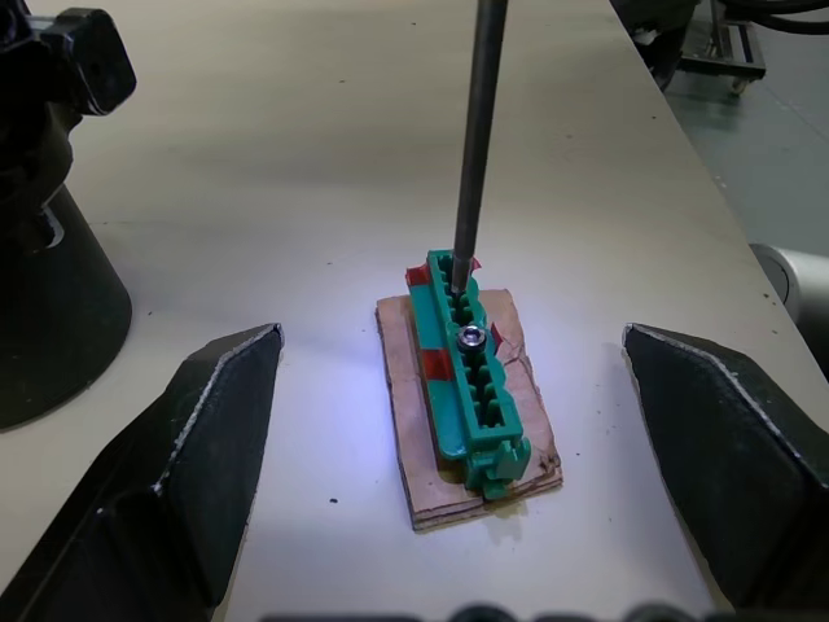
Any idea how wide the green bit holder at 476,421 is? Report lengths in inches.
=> 0.5
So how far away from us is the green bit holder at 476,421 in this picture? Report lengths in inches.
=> 3.3
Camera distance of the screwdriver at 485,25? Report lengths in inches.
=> 2.3
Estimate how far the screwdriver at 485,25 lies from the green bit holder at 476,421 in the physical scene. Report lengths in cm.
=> 5.6
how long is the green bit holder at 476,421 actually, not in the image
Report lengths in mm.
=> 48
